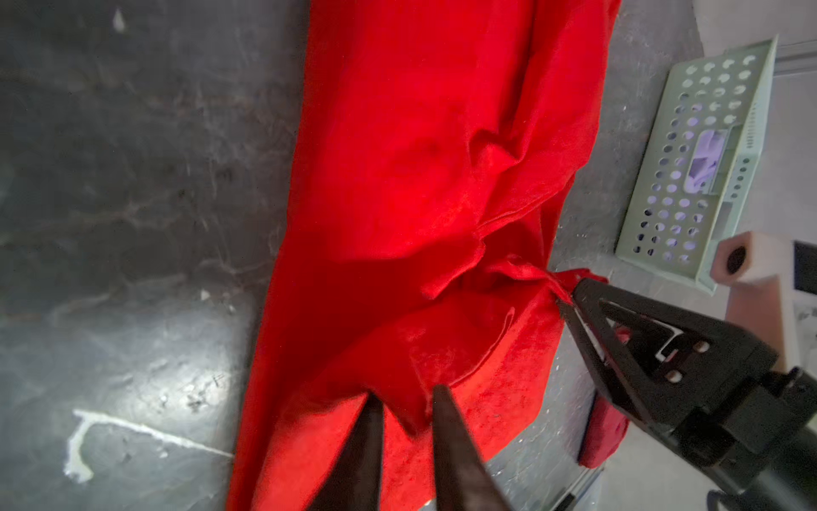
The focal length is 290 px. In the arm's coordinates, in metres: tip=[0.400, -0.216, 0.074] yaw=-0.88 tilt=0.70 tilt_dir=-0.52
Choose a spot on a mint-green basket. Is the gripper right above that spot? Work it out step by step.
Mint-green basket: pixel (685, 208)
Where the gripper would land: (330, 332)
Offset right in the image ≈ 0.399 m
Offset up in the image ≈ 0.032 m
Image right, in the arm's axes = (cos(yaw), sin(yaw)) = (cos(-0.88), sin(-0.88)) = (0.637, -0.771)
Image up, in the arm's axes = (-sin(yaw), cos(yaw)) = (0.771, 0.637)
Move = offset right · image right + offset up · image up = 0.399 · (0.637, -0.771) + 0.032 · (0.771, 0.637) = (0.279, -0.287) m
New position = tip + move = (0.400, -0.216) + (0.279, -0.287) = (0.679, -0.503) m
Length of the move = √(0.279² + (-0.287)²) = 0.400 m
Lined up (within 0.02 m)? 0.400 ≥ 0.02, so no
